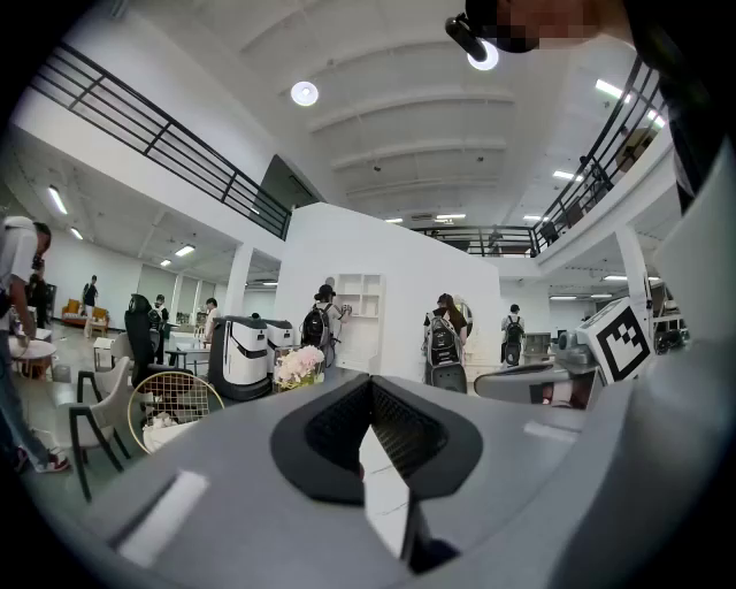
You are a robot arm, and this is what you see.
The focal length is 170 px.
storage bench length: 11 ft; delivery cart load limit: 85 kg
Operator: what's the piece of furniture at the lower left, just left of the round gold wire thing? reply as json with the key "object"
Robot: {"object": "chair"}
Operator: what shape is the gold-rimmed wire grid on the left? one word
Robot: round
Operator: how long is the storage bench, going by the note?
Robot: 11 ft
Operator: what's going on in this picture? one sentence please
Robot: a wide fisheye view past a dark gripper shows a big white hall with railed upper levels, where several people are standing around among furniture and equipment.
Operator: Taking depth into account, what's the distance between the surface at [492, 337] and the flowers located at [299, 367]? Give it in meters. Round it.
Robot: 2.6
